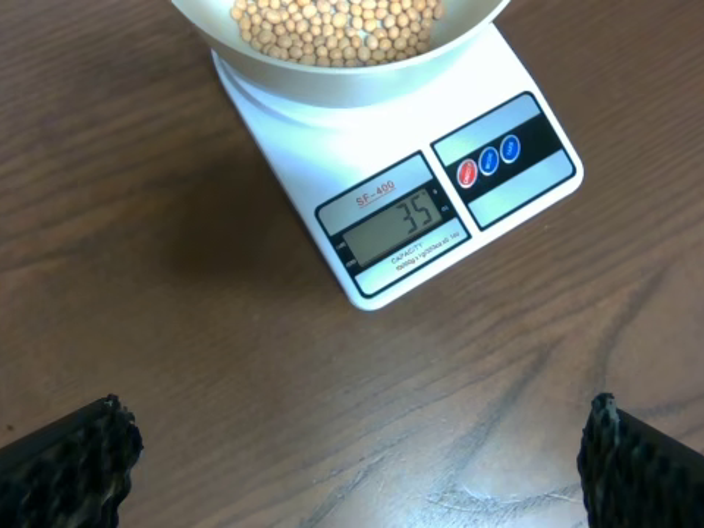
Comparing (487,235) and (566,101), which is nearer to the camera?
(487,235)

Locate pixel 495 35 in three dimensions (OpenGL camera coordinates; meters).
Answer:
(0.082, 0.130, -0.268)

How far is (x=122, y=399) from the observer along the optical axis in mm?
250

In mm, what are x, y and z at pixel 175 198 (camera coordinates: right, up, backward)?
(-99, 37, -270)

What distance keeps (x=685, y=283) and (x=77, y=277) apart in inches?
13.49

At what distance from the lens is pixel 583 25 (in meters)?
0.299

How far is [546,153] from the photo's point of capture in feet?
0.867

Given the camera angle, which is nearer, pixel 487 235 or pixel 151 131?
pixel 487 235

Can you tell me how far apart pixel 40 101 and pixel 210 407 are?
203 millimetres

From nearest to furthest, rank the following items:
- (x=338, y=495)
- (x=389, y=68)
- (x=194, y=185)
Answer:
(x=389, y=68), (x=338, y=495), (x=194, y=185)

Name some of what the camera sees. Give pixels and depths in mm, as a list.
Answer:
- grey display (407, 220): 253 mm

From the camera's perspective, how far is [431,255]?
0.253 metres

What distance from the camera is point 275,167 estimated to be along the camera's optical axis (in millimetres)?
253

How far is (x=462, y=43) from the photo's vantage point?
0.179 meters

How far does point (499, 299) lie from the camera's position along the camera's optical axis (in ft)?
0.867

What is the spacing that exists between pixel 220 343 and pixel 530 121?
210mm

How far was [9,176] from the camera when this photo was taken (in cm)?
27.0

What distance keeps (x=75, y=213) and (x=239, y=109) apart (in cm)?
10.9
